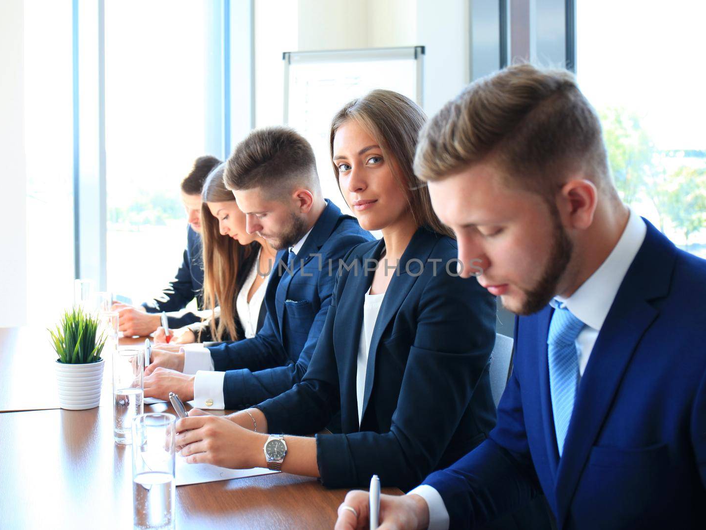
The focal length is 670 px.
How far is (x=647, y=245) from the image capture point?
39.1 inches

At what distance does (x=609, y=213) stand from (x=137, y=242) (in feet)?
14.2

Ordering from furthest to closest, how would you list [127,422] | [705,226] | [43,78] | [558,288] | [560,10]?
[43,78] > [560,10] > [705,226] > [127,422] > [558,288]

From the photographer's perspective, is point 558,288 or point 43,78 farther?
point 43,78

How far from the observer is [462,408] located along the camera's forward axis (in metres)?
1.38

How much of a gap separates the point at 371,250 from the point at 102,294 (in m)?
1.11

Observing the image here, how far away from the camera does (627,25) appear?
10.5 ft

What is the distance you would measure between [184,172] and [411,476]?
255 centimetres

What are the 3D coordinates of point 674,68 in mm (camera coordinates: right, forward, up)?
(1467, 3028, 896)

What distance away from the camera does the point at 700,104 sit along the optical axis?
2.96 m

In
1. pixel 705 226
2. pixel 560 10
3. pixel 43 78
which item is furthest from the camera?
pixel 43 78

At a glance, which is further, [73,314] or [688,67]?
[688,67]

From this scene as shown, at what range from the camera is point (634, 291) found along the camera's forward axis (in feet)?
3.20

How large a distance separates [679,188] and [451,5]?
5.22 feet

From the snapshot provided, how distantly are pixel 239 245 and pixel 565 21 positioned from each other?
211 cm

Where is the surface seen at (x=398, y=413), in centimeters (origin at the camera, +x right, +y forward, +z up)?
(9, 136, -30)

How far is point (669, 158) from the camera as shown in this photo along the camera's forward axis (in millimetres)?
3075

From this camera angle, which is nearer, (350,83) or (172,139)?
(350,83)

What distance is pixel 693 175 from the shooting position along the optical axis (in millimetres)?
2990

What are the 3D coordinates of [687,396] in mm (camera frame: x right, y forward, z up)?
(444, 882, -175)

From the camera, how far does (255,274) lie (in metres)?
2.81

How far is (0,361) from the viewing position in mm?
2279

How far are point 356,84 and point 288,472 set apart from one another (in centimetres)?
320
